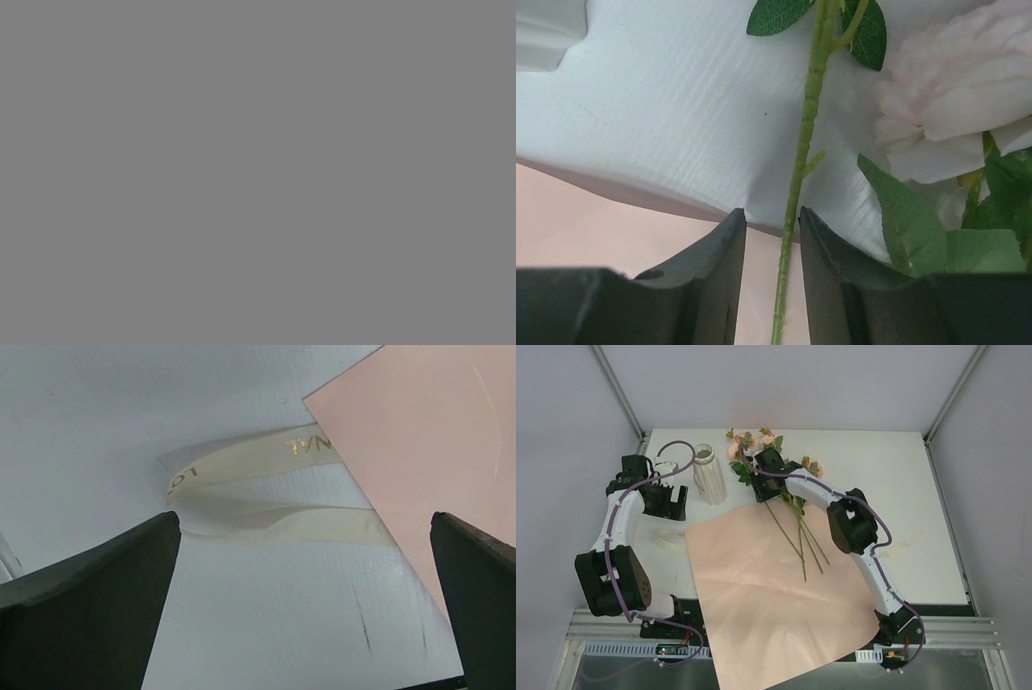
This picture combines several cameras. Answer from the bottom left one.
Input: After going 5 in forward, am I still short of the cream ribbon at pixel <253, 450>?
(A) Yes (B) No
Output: (B) No
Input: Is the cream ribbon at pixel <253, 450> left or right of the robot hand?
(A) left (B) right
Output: (A) left
